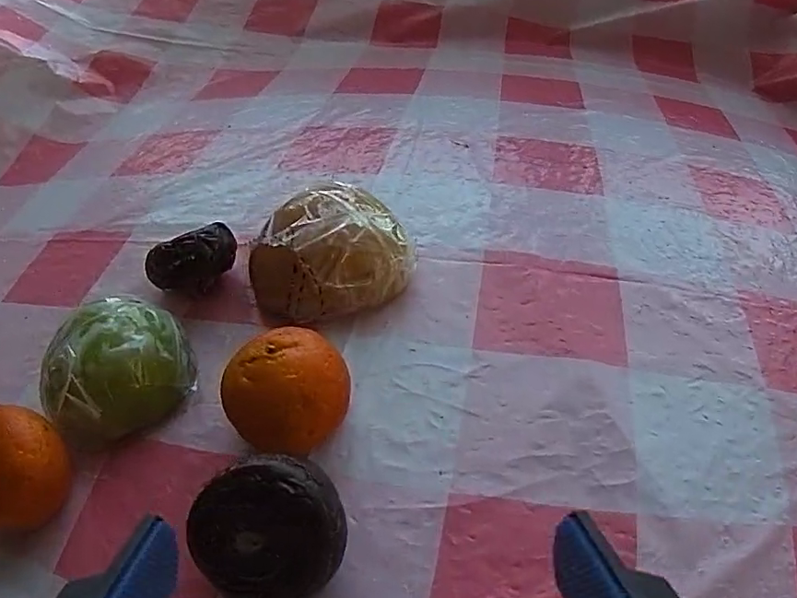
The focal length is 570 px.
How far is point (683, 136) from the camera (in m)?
0.296
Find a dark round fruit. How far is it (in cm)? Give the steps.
Pixel: (269, 527)
Edge pixels: (226, 470), (314, 593)
Apparent size = √((314 − 226)² + (593 − 470)²) = 151 px
Real size ≈ 3.7 cm
Distance = focal length × real size ÷ apparent size = 570 × 3.7 ÷ 151 = 14.0 cm
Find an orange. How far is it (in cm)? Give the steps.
Pixel: (285, 386)
Edge pixels: (238, 430), (336, 349)
Apparent size = √((336 − 238)² + (430 − 349)²) = 127 px
Real size ≈ 3.7 cm
Distance = focal length × real size ÷ apparent size = 570 × 3.7 ÷ 127 = 16.6 cm
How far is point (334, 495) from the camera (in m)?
0.137
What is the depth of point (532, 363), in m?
0.189
